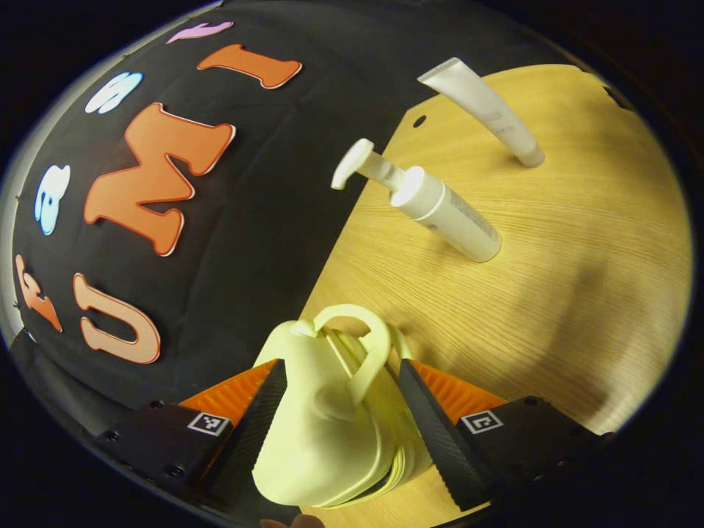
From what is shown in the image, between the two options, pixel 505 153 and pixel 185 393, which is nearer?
pixel 505 153

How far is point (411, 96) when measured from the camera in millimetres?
631

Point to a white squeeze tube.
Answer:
(484, 110)

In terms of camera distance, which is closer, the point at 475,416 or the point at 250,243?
the point at 475,416

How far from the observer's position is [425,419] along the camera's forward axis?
0.085 metres

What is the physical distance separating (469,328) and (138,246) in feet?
2.307

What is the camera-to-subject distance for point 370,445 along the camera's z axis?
0.445 ft

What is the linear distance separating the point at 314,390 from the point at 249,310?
1.639 ft

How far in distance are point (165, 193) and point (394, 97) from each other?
0.779 m

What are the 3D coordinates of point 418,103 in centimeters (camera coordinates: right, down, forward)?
(25.5, -67.4, 64.8)

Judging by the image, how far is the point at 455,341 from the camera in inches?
9.42

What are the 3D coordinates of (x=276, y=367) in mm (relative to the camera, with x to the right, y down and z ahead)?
(-46, 73, 127)

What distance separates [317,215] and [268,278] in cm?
23.4

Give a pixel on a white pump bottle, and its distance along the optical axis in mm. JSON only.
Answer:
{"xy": [437, 210], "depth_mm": 191}

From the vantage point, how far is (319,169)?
566 millimetres

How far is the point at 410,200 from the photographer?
0.183 metres

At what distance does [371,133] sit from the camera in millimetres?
607

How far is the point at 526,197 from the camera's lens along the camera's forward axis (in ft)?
0.728

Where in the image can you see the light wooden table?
(576,293)

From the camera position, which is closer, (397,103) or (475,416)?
(475,416)
